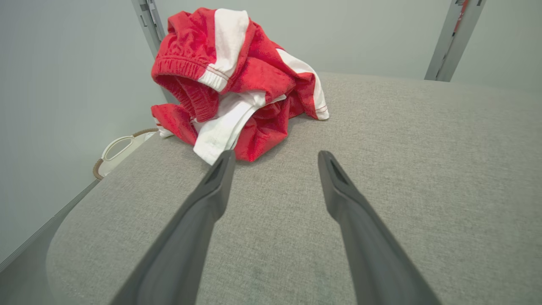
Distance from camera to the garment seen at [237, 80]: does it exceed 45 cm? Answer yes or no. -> No
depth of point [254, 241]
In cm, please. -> Roughly 18 cm from the viewpoint.
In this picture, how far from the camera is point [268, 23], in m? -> 0.67 m or so.
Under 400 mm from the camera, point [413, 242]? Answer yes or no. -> Yes
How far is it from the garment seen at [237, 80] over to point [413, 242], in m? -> 0.21 m
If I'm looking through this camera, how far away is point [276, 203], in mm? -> That's 199 mm.
